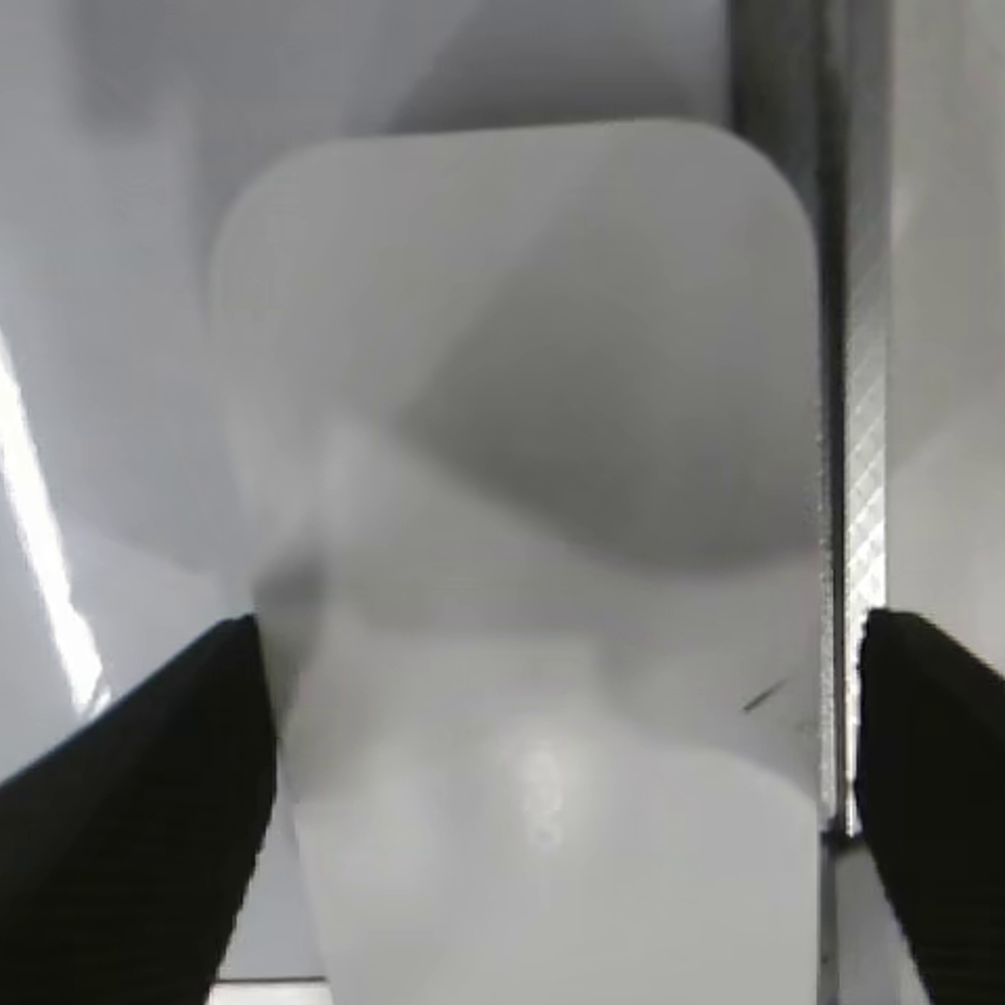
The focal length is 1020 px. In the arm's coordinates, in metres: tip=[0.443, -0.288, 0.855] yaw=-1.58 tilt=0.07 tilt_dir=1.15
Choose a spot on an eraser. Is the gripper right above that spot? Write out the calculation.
Eraser: pixel (528, 526)
Spot straight below the gripper: (562, 679)
Offset right in the image ≈ -0.003 m
Offset up in the image ≈ 0.023 m
Image right, in the arm's axes = (cos(yaw), sin(yaw)) = (cos(-1.58), sin(-1.58)) = (-0.009, -1.000)
Image up, in the arm's axes = (-sin(yaw), cos(yaw)) = (1.000, -0.009)
Move = offset right × image right + offset up × image up = -0.003 × (-0.009, -1.000) + 0.023 × (1.000, -0.009) = (0.023, 0.003) m
Goal = tip + move = (0.443, -0.288) + (0.023, 0.003) = (0.466, -0.285) m
Length of the move = √(0.023² + 0.003²) = 0.023 m
Lined up (within 0.02 m)? 0.023 ≥ 0.02, so no
